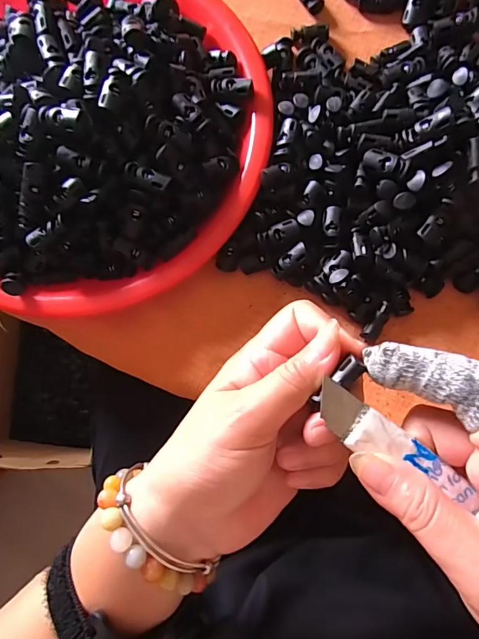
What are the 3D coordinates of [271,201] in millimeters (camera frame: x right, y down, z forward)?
(21, -77, 278)

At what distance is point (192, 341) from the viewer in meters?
0.28

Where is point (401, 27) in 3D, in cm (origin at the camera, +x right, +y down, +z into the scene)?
(11.7, -21.2, 31.4)

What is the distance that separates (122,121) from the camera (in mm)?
251

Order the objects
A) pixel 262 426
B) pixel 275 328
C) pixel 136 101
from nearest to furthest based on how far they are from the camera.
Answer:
pixel 262 426, pixel 275 328, pixel 136 101

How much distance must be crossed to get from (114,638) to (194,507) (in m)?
0.08

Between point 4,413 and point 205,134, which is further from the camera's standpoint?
point 4,413

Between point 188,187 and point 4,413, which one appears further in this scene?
point 4,413

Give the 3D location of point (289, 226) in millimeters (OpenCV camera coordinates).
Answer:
(31, -59, 270)

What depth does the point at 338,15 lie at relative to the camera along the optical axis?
0.32 meters

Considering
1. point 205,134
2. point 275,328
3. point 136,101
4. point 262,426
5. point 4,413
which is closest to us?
point 262,426

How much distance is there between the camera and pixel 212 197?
0.27 meters

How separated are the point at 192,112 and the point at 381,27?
166 millimetres

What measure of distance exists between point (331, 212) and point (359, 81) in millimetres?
104

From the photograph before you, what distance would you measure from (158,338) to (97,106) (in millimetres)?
141

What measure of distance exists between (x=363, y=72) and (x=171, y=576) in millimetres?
330

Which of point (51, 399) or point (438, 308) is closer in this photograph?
point (438, 308)

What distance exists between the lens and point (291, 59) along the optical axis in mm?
307

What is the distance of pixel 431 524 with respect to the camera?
15.4 cm

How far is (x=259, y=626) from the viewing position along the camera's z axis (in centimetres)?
25.6

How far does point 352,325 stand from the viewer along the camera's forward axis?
27.5 cm

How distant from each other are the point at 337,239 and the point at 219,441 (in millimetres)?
155

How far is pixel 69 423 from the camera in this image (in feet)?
2.44
